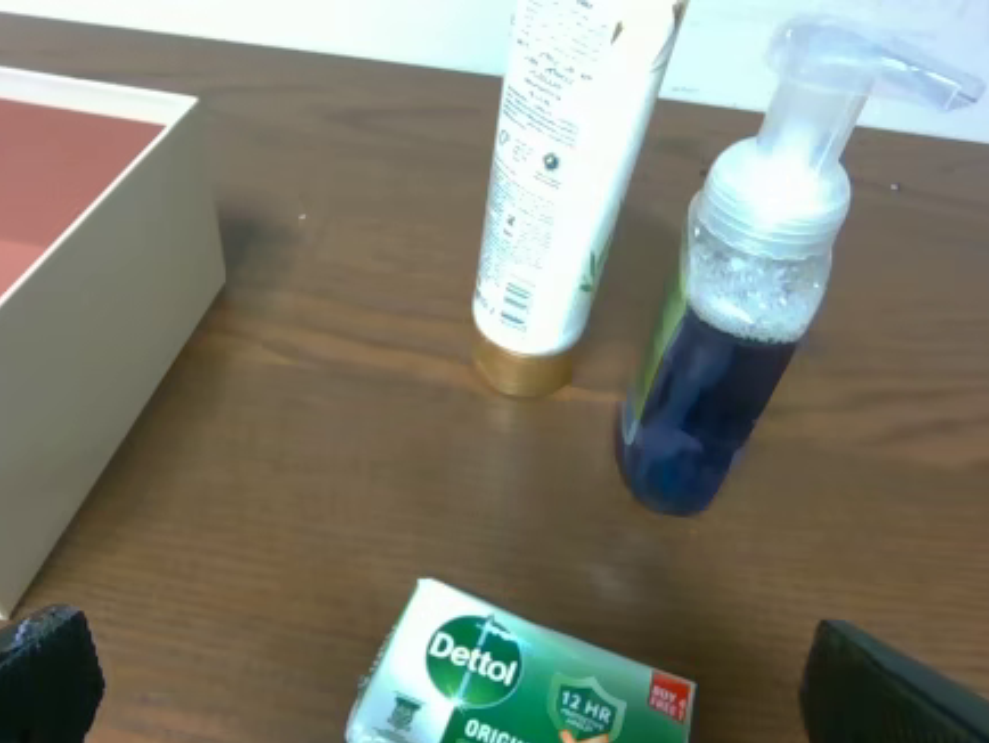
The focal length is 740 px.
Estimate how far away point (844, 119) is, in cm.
20.0
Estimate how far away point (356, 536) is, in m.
0.27
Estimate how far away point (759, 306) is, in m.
0.22
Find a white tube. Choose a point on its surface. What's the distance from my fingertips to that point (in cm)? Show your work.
Where the fingertips would meet: pixel (435, 678), depth ≈ 9.5 cm
White tube: pixel (589, 44), depth ≈ 22.2 cm
Forward = object depth − fingertip depth = 22.2 − 9.5 = 12.7 cm
Right of the fingertips ≈ 4.6 cm
Down from the fingertips ≈ -14.4 cm
Distance = √(forward² + right² + down²) = √(12.7² + 4.6² + (-14.4)²) = 19.7 cm
